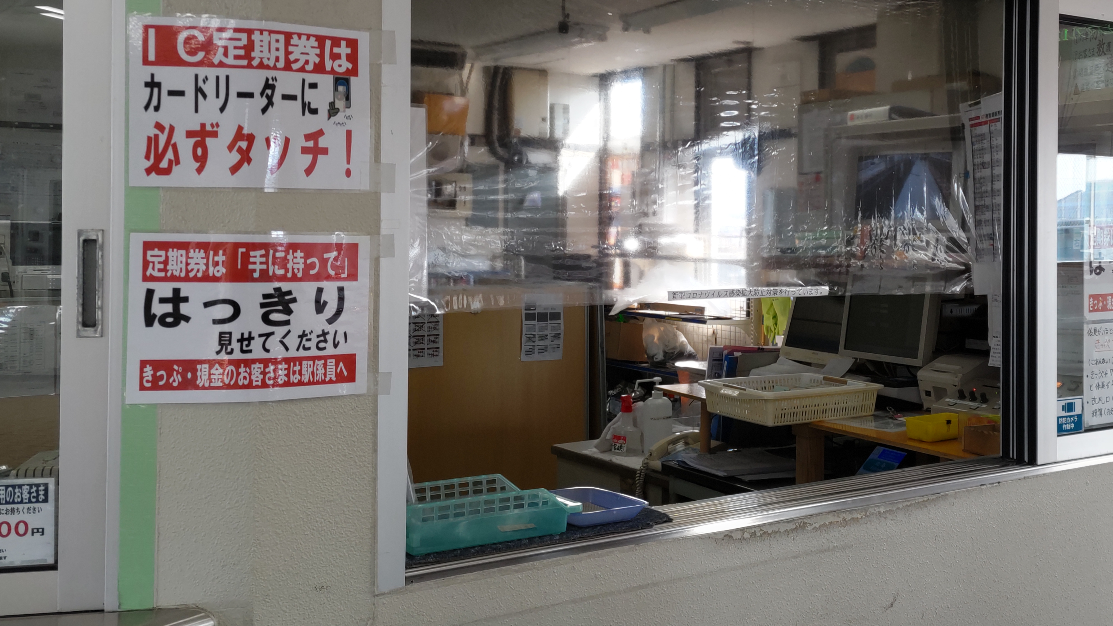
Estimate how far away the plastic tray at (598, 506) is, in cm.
199.5
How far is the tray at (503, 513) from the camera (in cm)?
188.1
